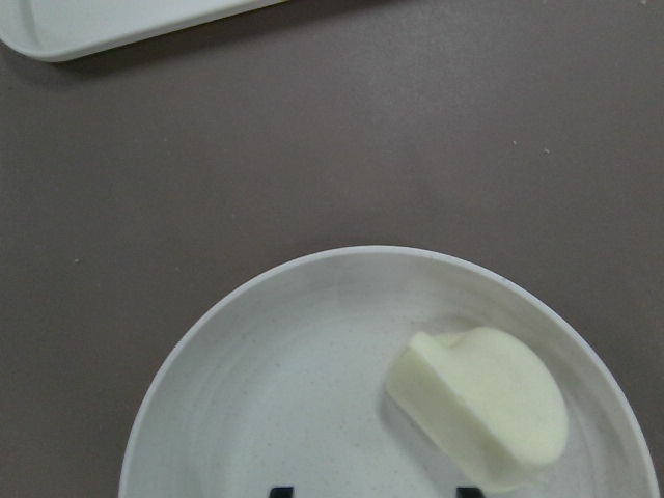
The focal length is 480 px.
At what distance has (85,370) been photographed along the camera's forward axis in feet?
0.709

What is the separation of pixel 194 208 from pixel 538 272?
158 mm

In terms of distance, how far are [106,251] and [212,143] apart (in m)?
0.071

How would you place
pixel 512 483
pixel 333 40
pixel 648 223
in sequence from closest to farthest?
pixel 512 483 → pixel 648 223 → pixel 333 40

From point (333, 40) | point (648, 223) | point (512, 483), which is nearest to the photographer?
point (512, 483)

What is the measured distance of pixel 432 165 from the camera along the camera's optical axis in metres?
0.220

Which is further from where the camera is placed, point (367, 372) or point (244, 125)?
point (244, 125)

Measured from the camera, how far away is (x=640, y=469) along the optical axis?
0.174 m

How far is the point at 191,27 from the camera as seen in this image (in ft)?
0.780

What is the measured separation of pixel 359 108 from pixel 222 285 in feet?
0.342

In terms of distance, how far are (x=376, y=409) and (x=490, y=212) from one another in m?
0.100

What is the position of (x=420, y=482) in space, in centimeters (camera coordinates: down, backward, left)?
(9.7, -19.7, -3.6)

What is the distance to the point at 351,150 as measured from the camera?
0.732 feet

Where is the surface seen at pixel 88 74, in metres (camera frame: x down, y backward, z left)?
(-0.086, -0.238, 0.122)

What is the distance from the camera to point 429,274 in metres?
0.192

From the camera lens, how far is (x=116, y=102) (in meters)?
0.235

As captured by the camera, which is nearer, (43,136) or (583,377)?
(583,377)

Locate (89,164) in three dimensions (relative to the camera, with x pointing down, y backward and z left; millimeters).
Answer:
(-40, -231, 117)

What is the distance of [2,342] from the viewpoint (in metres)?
0.221

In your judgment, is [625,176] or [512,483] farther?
[625,176]

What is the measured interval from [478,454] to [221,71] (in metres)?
0.206

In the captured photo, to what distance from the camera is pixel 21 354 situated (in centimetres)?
21.9

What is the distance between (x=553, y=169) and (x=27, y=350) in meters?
0.253
